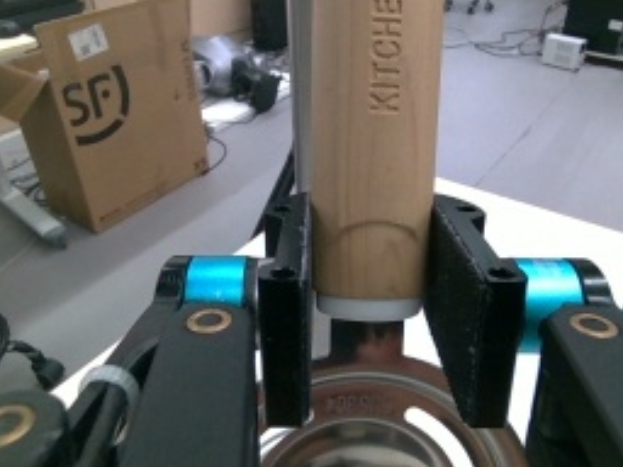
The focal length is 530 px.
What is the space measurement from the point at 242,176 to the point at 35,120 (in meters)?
0.73

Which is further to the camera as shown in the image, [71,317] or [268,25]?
[268,25]

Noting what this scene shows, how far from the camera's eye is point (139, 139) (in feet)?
5.65

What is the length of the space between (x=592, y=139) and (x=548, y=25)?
5.777 feet

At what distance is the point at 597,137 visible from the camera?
89.65 inches

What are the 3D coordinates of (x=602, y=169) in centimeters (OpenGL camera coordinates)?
(114.7, 25.4, -204.6)

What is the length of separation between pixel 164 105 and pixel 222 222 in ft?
1.45

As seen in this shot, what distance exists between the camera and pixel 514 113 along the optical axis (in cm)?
250.8

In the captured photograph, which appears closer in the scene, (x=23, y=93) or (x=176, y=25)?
(x=23, y=93)

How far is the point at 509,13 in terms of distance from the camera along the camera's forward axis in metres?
3.88

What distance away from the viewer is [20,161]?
83.44 inches

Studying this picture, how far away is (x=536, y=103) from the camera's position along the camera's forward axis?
261.8cm

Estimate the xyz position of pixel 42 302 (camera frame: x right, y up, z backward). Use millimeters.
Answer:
(-739, -190, -1458)

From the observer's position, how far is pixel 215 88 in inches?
100.98

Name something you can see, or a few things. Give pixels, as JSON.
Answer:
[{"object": "metal bowl", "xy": [375, 460]}, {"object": "handle", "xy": [375, 105]}]

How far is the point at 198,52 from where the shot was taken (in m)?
2.51

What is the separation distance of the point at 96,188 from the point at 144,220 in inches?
7.96

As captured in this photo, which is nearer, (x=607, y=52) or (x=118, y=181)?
(x=118, y=181)
